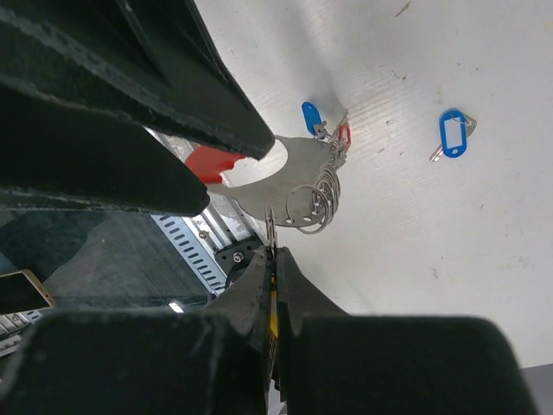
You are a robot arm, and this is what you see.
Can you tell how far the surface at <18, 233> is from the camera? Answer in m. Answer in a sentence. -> The estimated depth of the surface at <18, 233> from the camera is 0.504 meters.
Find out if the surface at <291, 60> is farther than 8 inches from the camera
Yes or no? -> Yes
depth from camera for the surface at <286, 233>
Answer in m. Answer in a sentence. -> The depth of the surface at <286, 233> is 0.419 meters.
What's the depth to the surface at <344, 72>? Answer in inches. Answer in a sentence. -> The surface at <344, 72> is at a depth of 12.6 inches.
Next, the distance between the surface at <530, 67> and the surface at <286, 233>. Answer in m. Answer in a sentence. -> Between the surface at <530, 67> and the surface at <286, 233>, the distance is 0.291 meters.
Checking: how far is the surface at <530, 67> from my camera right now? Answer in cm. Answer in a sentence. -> The distance from the camera to the surface at <530, 67> is 29.2 centimeters.
